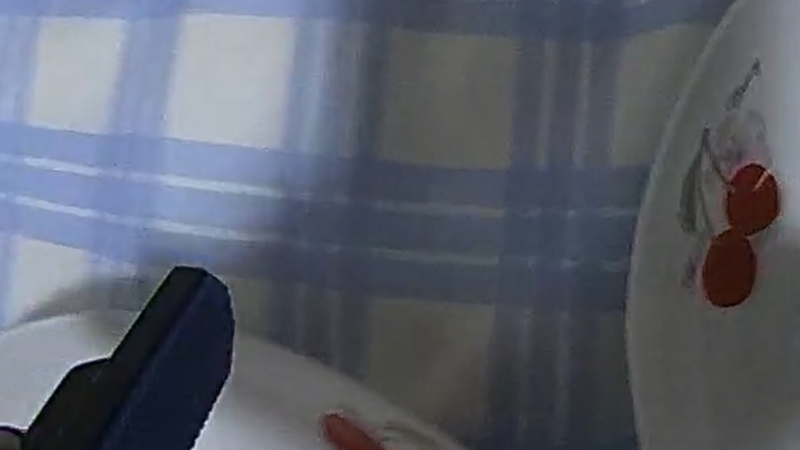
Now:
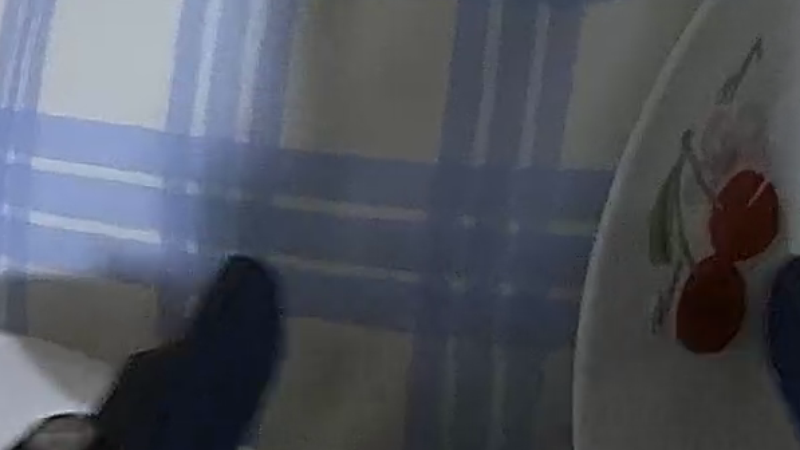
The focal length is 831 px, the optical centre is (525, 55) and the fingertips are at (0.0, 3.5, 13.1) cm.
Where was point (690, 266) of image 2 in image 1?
[711, 238]
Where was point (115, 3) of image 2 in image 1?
[232, 46]
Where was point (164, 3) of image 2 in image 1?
[276, 45]
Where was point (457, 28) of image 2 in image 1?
[519, 61]
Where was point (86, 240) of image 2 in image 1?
[211, 244]
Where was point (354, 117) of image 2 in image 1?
[437, 134]
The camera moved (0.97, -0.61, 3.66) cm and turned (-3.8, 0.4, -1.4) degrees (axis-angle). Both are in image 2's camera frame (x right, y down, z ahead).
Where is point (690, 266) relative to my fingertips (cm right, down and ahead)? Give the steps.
Same point in image 1: (711, 238)
Lens distortion: small
With the camera's turn undone = (711, 238) rotated by (3.8, -0.4, 1.4) degrees = (699, 185)
Shift in y = 185 − 266 = -81 px
Pixels from centre = 185 − 55 = 130 px
Depth = (focal length × move down − pixels from centre × move ahead) ÷ shift = (831 × (-0.61) − 130 × 3.66) ÷ (-81) = (-506.91 − 475.8) ÷ (-81) = -982.71 ÷ (-81) = 12.1 cm
Right of the camera ≈ 2.5 cm
Down from the camera ≈ 3.2 cm
From the fingertips = (right, down, depth) − fingertips = (2.5, 3.2, 12.1) − (0.0, 3.5, 13.1) = (2.5, -0.3, -1.0) cm
Would closing now pinch that exact spot? maybe
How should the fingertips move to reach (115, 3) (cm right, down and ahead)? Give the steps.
Same point in image 1: (232, 46)
Lens distortion: too large to triangulate
Depth ≈ 14.5 cm
Right of the camera ≈ -7.8 cm
Down from the camera ≈ -1.0 cm
From the fingertips = (right, down, depth) − fingertips = (-7.8, -1.0, 14.5) − (0.0, 3.5, 13.1) = (-7.8, -4.5, 1.4) cm
Would closing now pinch that exact spot? no
